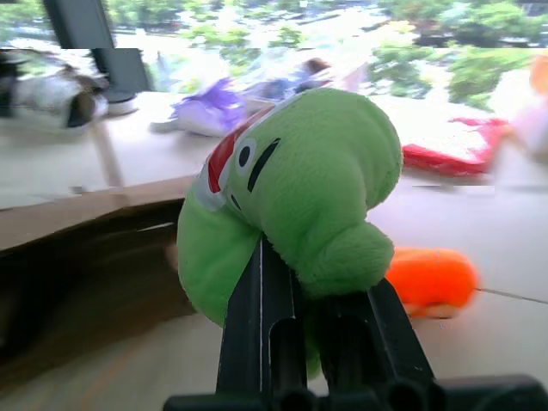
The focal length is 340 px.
Is it more than 1 meter from the camera to the surface at <350, 79>? no
Of the two, the surface at <223, 249> and the surface at <298, 279>, which one is farther back? surface at <223, 249>
What distance separates the surface at <543, 132> from the camera? (in m) 0.476
Distance of the surface at <338, 211> from the lens? (in m) 0.065
The surface at <70, 195> — depth? (in m) 0.449
